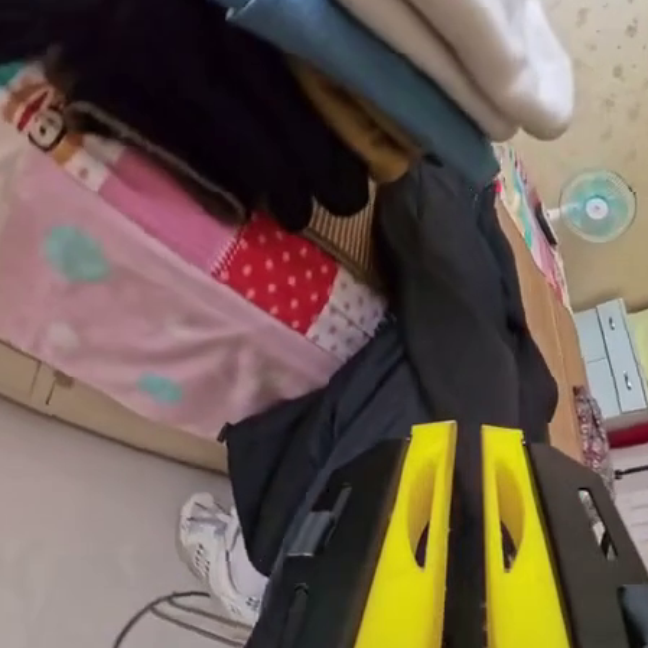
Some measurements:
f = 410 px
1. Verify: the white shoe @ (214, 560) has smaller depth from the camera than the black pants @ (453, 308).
Nope
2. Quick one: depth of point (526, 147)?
Approximately 236.2 centimeters
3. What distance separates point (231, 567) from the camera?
Approximately 78.9 centimeters
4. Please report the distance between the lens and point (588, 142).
Approximately 219.0 centimeters
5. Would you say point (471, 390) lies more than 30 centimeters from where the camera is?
Yep
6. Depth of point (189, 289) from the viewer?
Approximately 52.1 centimeters
